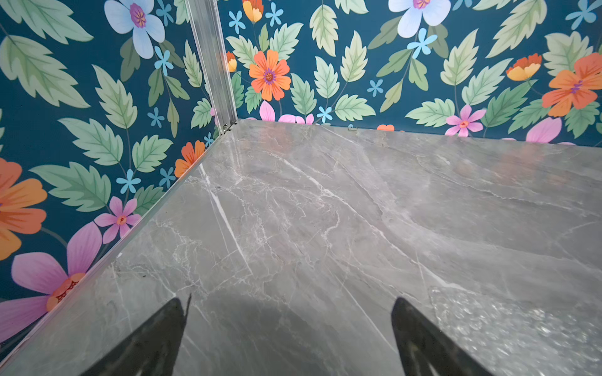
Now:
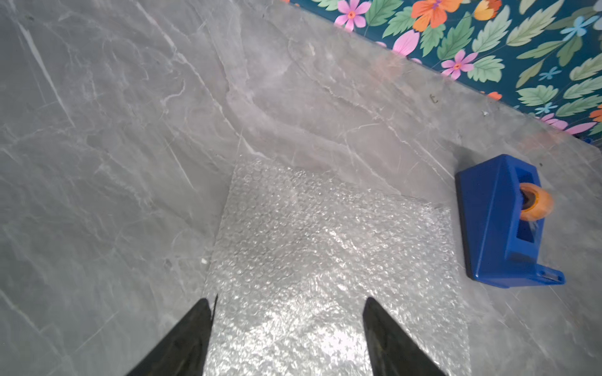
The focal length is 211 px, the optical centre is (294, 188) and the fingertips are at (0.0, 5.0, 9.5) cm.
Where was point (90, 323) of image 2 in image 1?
out of view
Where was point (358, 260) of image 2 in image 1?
out of view
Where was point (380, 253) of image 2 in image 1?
out of view
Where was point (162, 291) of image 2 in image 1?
out of view
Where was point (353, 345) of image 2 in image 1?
out of view
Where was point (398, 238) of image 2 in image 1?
out of view
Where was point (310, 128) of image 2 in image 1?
[500, 241]
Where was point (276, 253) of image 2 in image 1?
out of view
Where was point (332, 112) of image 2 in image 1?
[515, 217]
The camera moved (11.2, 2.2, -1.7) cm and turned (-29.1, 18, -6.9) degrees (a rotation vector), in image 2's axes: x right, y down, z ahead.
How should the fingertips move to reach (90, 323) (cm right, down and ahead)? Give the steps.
Same point in image 1: out of view, so can't triangulate
Depth by eye ≈ 16.5 cm
Right of the camera ≈ -16.0 cm
Down from the camera ≈ 10.0 cm
Offset = (right, down, depth) - fingertips = (-16.0, 10.0, 16.5) - (0.0, 5.0, 9.5) = (-16.0, 5.0, 7.0) cm
Is that point where the fingertips would close? no
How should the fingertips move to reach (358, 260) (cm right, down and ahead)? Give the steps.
Same point in image 1: out of view, so can't triangulate
Depth by eye ≈ 24.0 cm
Right of the camera ≈ 7.3 cm
Down from the camera ≈ 7.7 cm
Offset = (right, down, depth) - fingertips = (7.3, 7.7, 24.0) - (0.0, 5.0, 9.5) = (7.3, 2.7, 14.5) cm
Is that point where the fingertips would close? no
